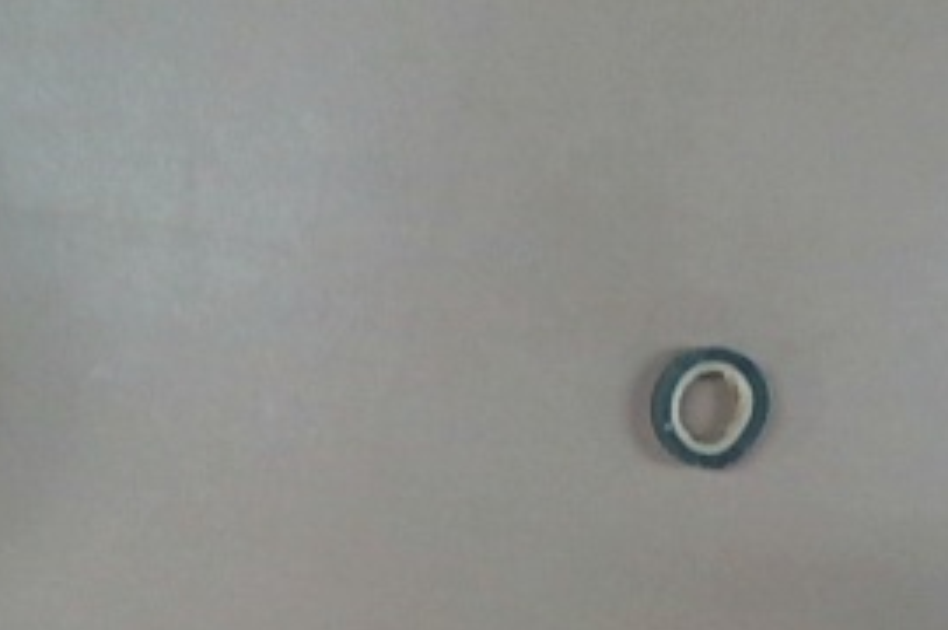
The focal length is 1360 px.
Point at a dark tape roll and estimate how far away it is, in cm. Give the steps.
Location: (697, 365)
Endpoints: (710, 348), (710, 467)
Apparent size = 467 - 348 = 119 px
True size: about 5.4 cm
Depth = focal length * true size / apparent size = 1360 * 5.4 / 119 = 61.7 cm
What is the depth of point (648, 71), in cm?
60.6
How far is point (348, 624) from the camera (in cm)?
63.1
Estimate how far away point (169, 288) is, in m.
0.613
